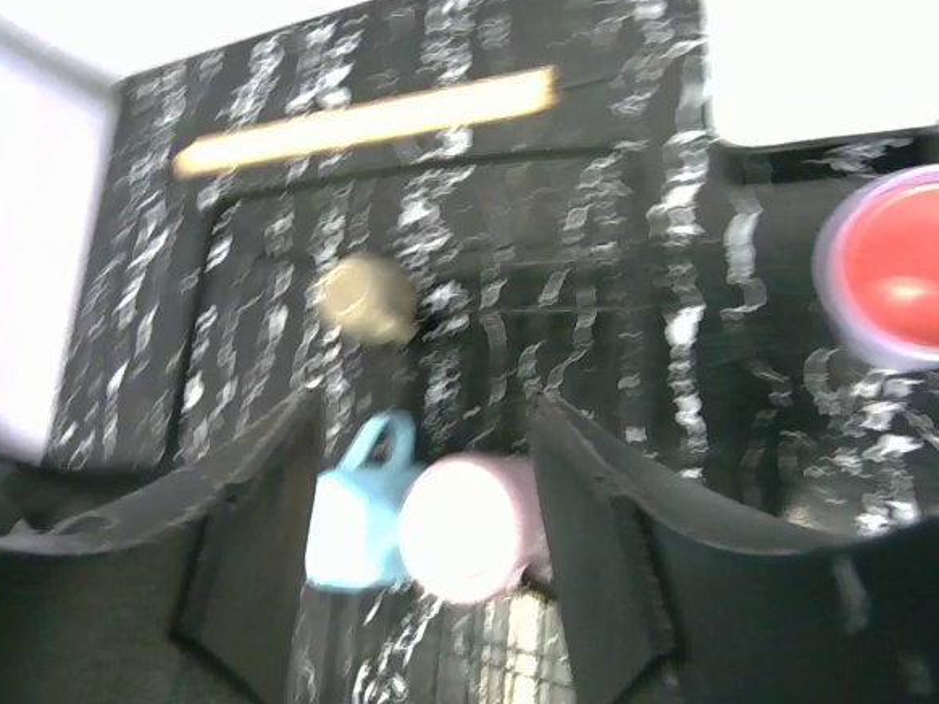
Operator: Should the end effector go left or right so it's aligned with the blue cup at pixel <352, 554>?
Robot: left
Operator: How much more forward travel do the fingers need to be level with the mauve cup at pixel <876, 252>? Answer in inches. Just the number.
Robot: 5.1
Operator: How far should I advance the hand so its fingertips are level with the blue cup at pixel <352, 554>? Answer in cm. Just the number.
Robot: 5.6
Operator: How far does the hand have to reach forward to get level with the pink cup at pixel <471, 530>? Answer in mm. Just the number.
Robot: 61
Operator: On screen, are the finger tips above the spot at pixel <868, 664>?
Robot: yes
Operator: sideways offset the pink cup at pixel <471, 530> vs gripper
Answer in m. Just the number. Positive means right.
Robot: 0.027
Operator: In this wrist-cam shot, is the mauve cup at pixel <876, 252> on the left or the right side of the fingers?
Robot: right
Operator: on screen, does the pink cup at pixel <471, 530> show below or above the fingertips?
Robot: below
